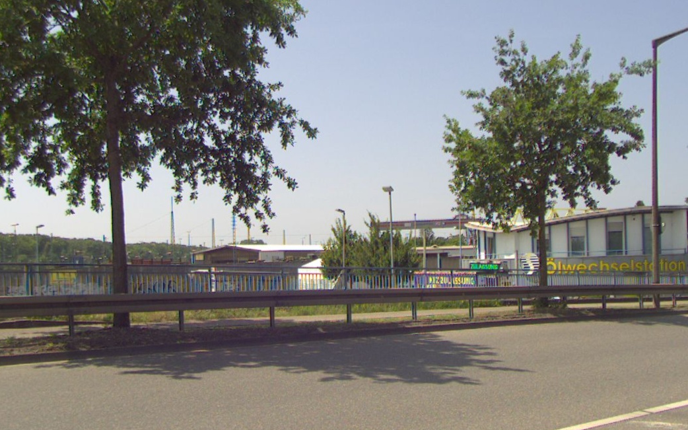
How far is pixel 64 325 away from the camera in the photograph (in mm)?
11908

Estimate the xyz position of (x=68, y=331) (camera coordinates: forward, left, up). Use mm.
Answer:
(10080, 4459, -1799)

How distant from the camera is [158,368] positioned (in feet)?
27.2

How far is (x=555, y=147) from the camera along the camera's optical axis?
18.6 meters

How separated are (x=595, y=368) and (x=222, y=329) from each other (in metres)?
5.89

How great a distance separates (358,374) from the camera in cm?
826

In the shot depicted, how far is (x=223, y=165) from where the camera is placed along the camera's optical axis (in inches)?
534

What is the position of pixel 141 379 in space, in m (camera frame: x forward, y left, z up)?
(7.52, 2.43, -1.90)

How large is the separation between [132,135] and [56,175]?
75.9 inches

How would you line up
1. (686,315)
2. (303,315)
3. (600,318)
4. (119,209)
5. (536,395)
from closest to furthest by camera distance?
(536,395) → (119,209) → (303,315) → (600,318) → (686,315)

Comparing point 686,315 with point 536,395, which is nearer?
point 536,395

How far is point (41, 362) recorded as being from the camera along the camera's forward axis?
27.3 ft

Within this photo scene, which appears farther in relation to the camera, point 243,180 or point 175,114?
point 243,180

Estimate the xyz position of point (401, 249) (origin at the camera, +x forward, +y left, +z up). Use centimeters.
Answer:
(4445, -379, -227)

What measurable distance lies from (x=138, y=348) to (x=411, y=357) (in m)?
4.25

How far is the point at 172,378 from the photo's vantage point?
25.2 ft

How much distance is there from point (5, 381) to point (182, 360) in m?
2.47

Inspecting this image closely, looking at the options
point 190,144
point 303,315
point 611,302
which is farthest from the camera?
point 611,302

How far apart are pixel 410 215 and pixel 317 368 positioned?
130 feet

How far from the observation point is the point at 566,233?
151 feet

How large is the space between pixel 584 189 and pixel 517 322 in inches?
258

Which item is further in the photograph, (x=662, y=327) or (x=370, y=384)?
(x=662, y=327)

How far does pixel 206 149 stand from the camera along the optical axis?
13.6 metres
